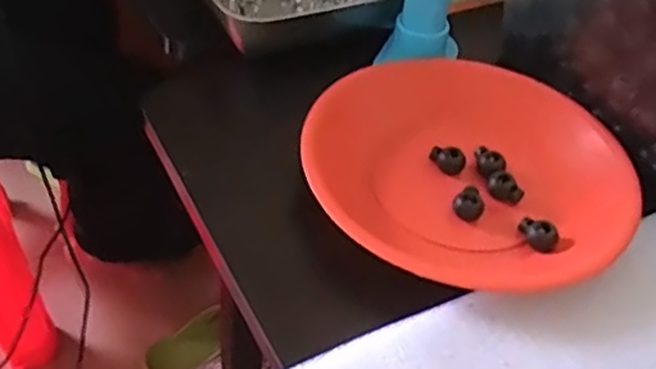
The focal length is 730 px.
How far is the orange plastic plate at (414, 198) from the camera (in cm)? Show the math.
Edge pixels: (305, 121), (636, 230)
Physical size ~ 20.7 cm
Size in pixels = sqrt((636 - 305)**2 + (230 - 121)**2) = 348 px
Depth = focal length * physical size / size in pixels = 730 * 20.7 / 348 = 43.4 cm
